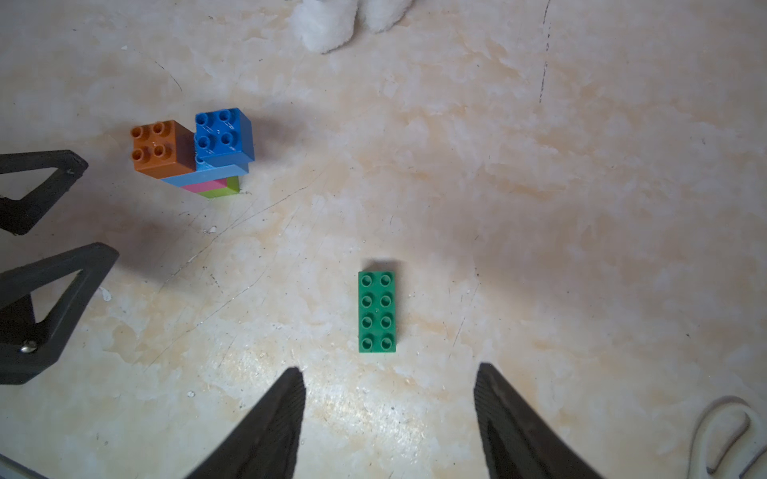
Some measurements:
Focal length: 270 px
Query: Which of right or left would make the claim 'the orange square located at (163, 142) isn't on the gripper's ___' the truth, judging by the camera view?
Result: right
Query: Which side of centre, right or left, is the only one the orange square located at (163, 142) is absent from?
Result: right
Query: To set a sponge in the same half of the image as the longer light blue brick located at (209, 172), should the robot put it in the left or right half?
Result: left
